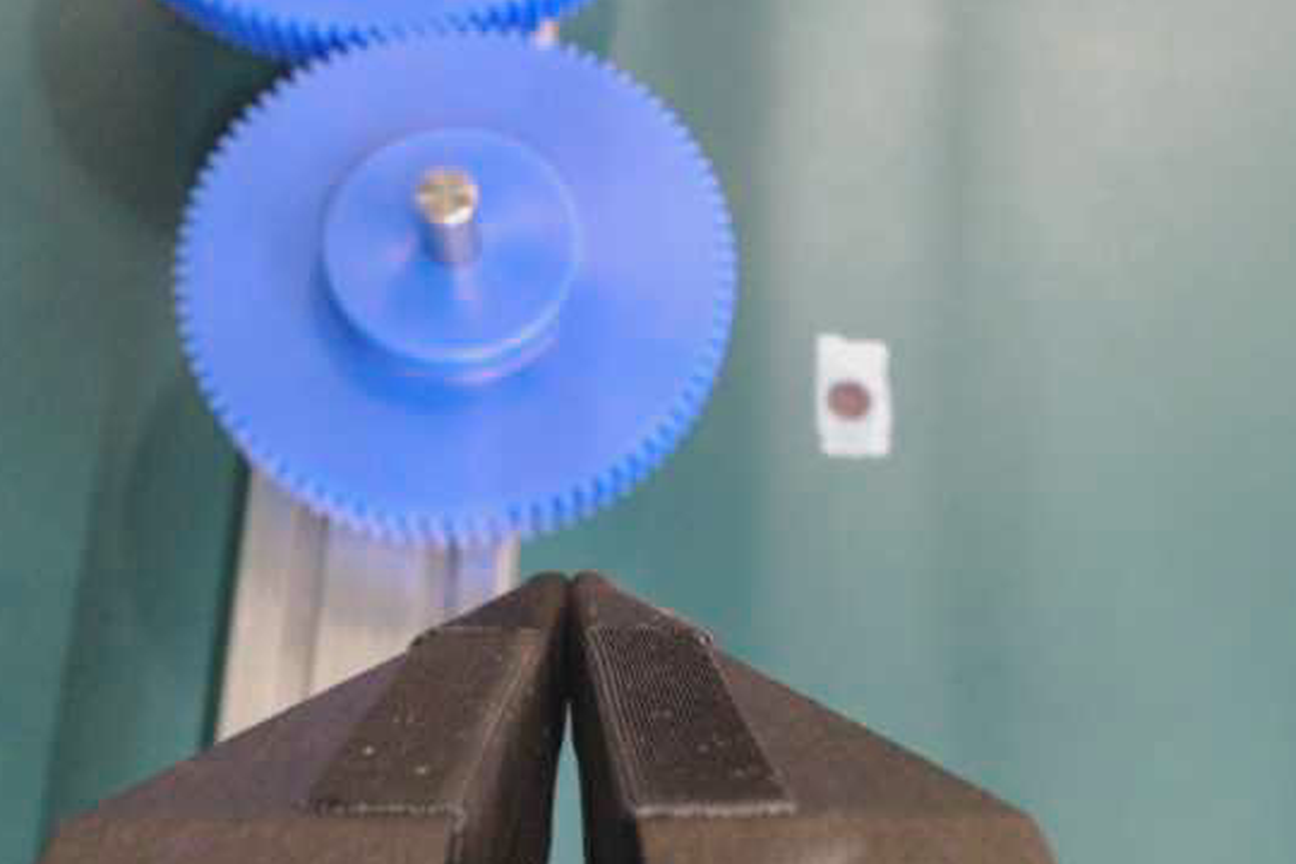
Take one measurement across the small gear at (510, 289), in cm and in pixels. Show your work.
True span ≈ 12.3 cm
Edge pixels: (178, 289), (735, 289)
Span in the image = 735 - 178 = 557 px
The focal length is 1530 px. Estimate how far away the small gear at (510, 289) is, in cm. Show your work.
Depth = focal length · true span / span in the image = 1530 · 12.3 / 557 = 33.8 cm
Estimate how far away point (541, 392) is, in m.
0.329
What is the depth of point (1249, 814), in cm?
35.6
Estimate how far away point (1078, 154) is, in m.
0.413
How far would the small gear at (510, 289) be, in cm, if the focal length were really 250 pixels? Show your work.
Depth = focal length · true span / span in the image = 250 · 12.3 / 557 = 5.5 cm
